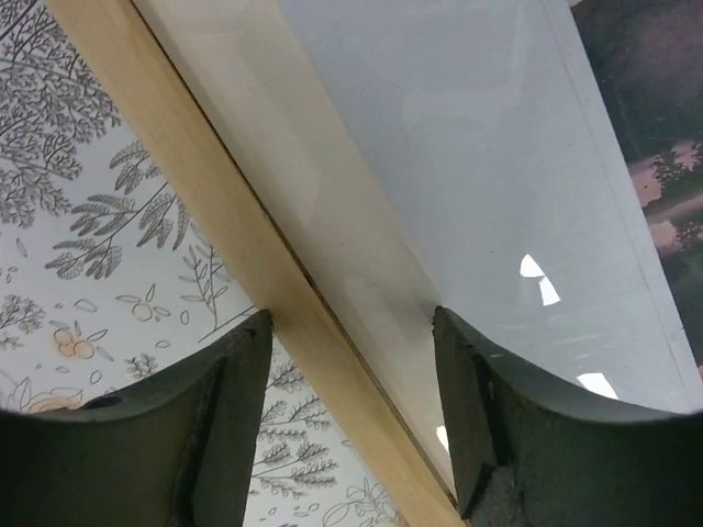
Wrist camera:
what is distance of pixel (121,404) to the camera
(a) 7.0 cm
(b) 10.7 cm
(c) 25.0 cm
(d) 16.3 cm
Answer: a
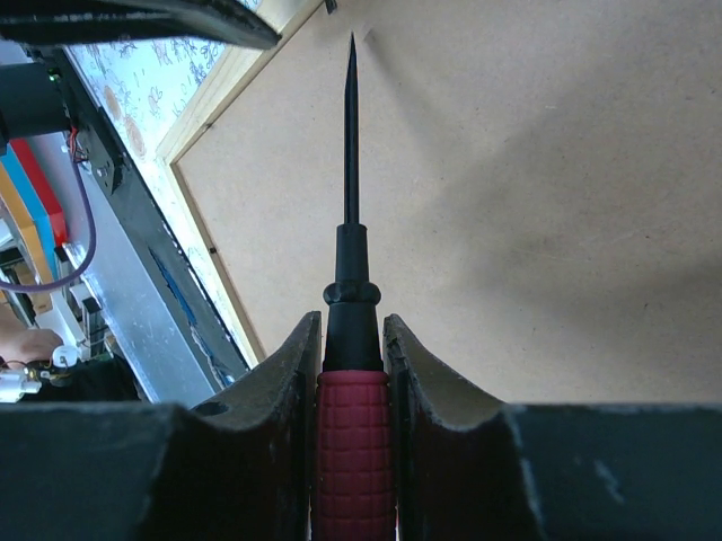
what is distance of pixel (36,55) to the camera
(a) 43.3 cm
(b) 90.1 cm
Answer: a
